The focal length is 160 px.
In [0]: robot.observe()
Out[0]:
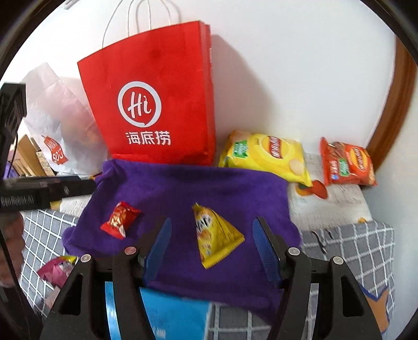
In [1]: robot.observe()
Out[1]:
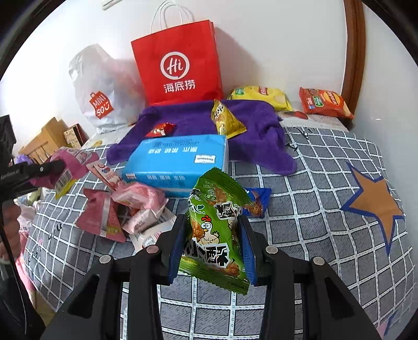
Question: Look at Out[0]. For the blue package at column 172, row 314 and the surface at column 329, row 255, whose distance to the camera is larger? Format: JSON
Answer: {"answer": "surface at column 329, row 255"}

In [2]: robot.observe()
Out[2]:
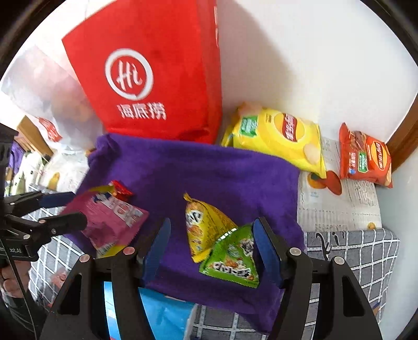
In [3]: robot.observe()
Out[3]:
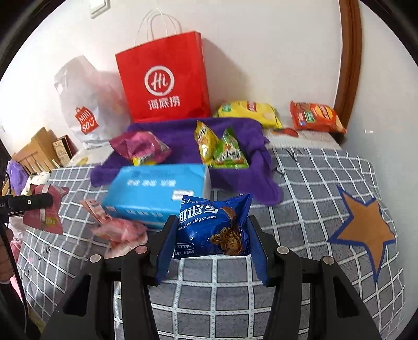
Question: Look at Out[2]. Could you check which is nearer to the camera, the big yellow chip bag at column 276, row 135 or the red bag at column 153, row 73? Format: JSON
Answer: {"answer": "red bag"}

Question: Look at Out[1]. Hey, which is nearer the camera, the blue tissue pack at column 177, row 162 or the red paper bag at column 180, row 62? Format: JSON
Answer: {"answer": "blue tissue pack"}

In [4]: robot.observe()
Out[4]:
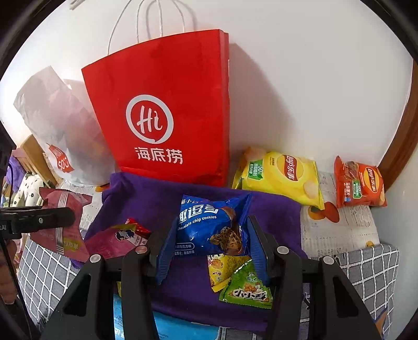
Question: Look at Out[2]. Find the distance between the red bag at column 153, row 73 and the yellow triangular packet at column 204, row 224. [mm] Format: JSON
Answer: {"answer_mm": 190}

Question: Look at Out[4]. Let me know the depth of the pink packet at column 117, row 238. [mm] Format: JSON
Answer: {"answer_mm": 169}

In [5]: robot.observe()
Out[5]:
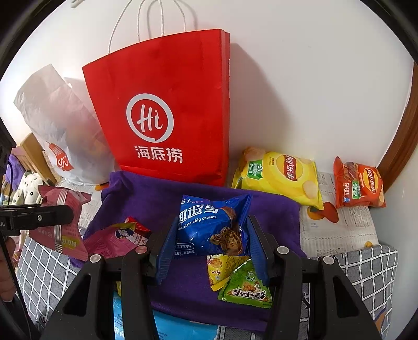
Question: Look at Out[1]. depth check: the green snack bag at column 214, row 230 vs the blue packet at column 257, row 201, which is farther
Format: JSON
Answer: {"answer": "blue packet"}

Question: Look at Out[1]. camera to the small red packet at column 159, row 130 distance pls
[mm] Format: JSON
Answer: {"answer_mm": 349}

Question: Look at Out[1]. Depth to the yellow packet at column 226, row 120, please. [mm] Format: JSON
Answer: {"answer_mm": 315}

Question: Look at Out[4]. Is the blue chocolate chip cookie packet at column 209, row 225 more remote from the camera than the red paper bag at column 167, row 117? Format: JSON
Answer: {"answer": false}

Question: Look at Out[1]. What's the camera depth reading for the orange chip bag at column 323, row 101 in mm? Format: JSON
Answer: {"answer_mm": 375}

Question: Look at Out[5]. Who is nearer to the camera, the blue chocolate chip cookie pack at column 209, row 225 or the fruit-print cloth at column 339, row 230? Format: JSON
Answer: {"answer": "blue chocolate chip cookie pack"}

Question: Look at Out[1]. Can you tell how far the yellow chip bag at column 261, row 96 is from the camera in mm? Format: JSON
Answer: {"answer_mm": 403}

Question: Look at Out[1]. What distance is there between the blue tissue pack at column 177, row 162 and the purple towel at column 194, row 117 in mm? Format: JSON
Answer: {"answer_mm": 249}

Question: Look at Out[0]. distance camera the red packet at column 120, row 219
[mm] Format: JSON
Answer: {"answer_mm": 222}

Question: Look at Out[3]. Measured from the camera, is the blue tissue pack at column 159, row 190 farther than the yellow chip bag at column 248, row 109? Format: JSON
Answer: {"answer": false}

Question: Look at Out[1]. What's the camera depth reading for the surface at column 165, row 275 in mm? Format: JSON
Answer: {"answer_mm": 64}

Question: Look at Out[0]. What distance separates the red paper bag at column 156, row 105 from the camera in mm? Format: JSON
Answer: {"answer_mm": 220}

